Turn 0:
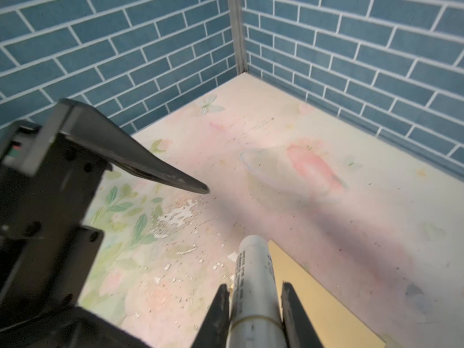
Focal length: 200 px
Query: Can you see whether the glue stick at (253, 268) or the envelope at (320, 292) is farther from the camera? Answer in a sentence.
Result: The envelope lies farther out.
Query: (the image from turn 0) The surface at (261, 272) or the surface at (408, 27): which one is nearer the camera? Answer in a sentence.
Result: That would be the surface at (261, 272).
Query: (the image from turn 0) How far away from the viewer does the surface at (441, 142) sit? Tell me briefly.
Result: Close to 0.402 m.
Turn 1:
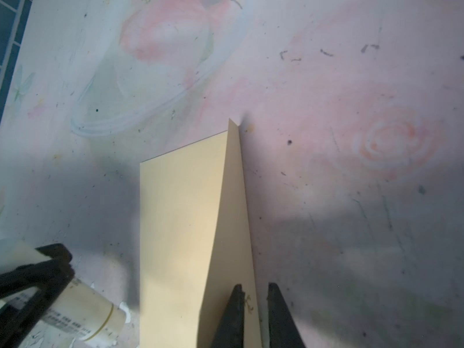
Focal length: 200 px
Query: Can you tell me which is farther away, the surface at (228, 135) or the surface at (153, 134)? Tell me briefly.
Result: The surface at (153, 134), I'd say.
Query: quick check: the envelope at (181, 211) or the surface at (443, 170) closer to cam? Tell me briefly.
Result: The surface at (443, 170).
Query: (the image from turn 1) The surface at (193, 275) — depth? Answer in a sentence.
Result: The surface at (193, 275) sits about 0.146 m away.
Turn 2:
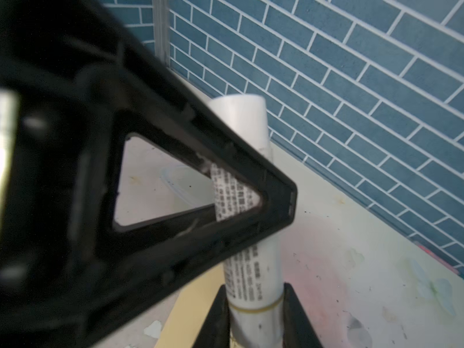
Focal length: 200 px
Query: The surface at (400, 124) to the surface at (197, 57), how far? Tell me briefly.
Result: Roughly 0.570 m in a straight line.
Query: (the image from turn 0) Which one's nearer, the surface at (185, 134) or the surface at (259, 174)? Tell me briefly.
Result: The surface at (259, 174), by the look of it.
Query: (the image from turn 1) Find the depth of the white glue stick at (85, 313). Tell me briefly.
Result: Estimated at 0.141 m.
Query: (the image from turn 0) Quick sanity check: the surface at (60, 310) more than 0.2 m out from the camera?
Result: Nope.
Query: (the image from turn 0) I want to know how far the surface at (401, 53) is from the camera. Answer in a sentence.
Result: It's 0.388 m away.
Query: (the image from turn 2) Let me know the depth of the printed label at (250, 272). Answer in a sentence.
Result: It's roughly 0.070 m from the lens.
